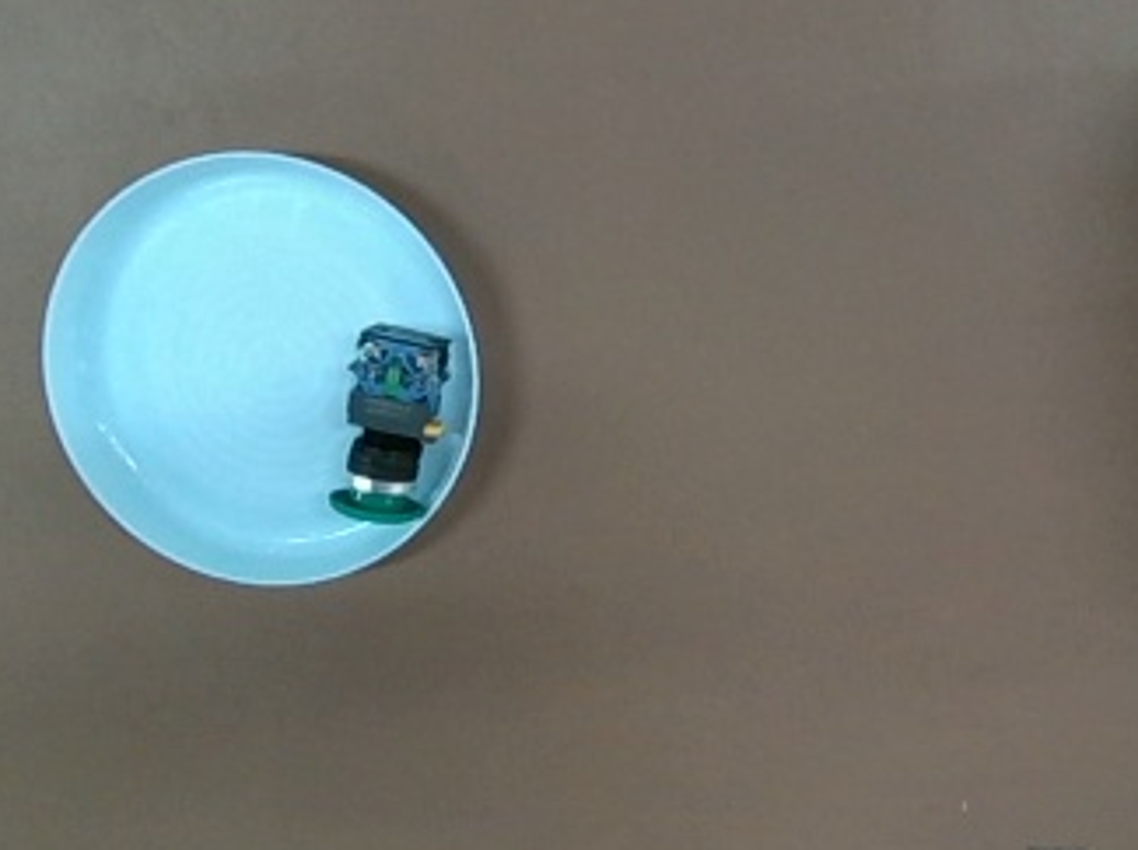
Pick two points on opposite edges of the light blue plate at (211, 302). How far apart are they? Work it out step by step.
True size ≈ 18.2 cm
Opposite edges: (260, 155), (260, 582)
Size in the image = 582 - 155 = 427 px
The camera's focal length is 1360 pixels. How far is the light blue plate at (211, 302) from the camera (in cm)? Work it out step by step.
Depth = focal length * true size / size in the image = 1360 * 18.2 / 427 = 58.0 cm
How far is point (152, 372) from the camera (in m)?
0.582
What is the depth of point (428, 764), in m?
0.612
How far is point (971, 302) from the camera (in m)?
0.562
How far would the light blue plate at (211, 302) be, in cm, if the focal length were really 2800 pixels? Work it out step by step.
Depth = focal length * true size / size in the image = 2800 * 18.2 / 427 = 119.3 cm
